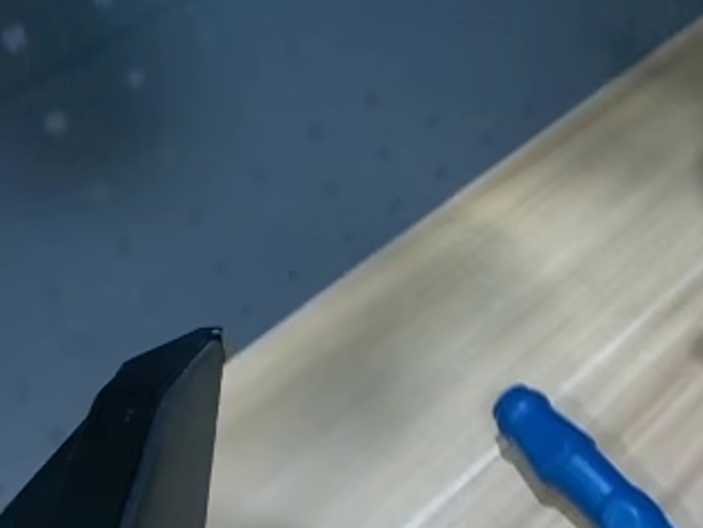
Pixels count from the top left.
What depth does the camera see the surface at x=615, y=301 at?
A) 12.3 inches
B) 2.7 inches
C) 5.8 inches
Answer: A
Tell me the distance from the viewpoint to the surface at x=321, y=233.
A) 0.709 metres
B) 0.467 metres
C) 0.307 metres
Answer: C
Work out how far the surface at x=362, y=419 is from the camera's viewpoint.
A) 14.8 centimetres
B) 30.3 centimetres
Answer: B
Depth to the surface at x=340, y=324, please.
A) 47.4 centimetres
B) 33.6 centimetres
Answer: B
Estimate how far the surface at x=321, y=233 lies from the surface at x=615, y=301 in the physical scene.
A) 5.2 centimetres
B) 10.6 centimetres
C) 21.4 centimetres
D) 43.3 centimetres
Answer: B
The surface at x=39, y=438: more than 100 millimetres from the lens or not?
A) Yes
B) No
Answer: A
